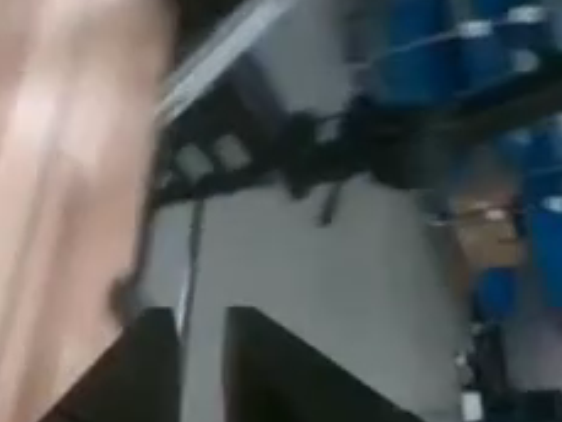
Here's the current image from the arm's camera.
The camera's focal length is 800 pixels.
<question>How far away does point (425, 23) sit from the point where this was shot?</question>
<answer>Approximately 4697 mm.</answer>
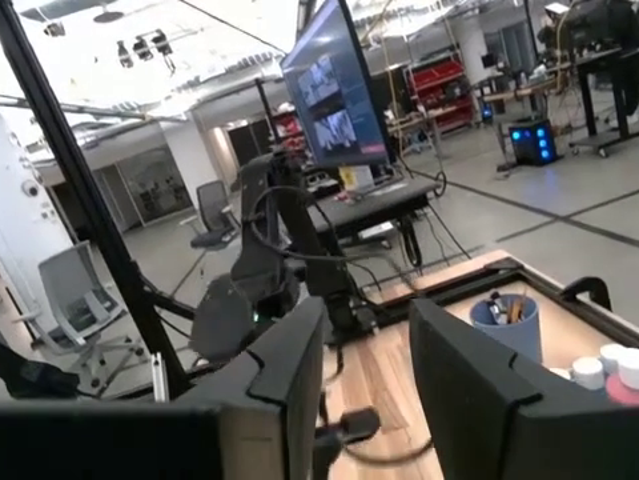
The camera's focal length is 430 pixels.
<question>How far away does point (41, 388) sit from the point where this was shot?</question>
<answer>Approximately 861 mm.</answer>
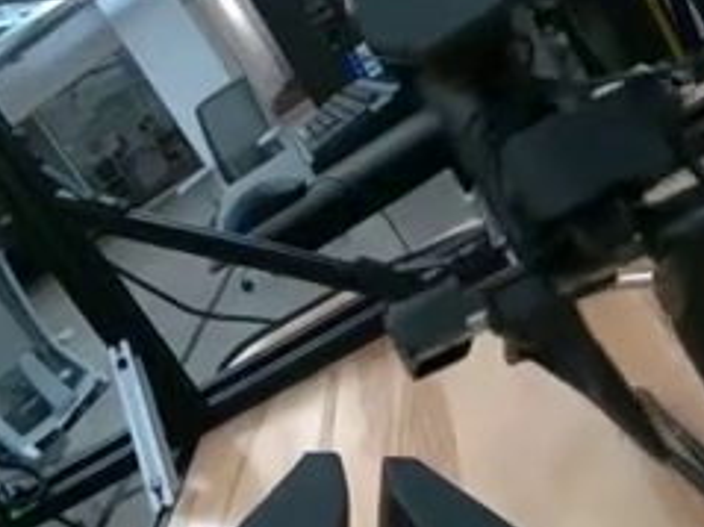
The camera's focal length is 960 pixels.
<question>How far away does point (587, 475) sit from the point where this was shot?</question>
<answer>Approximately 455 mm.</answer>
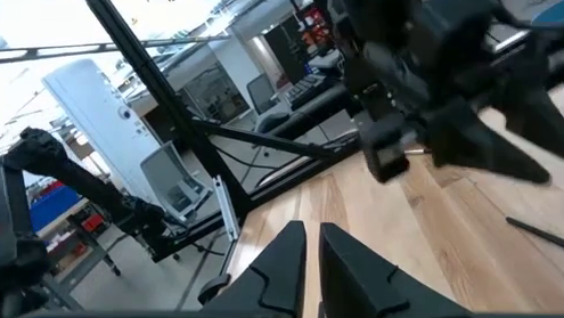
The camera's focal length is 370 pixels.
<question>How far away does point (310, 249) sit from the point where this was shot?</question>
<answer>Approximately 525 mm.</answer>
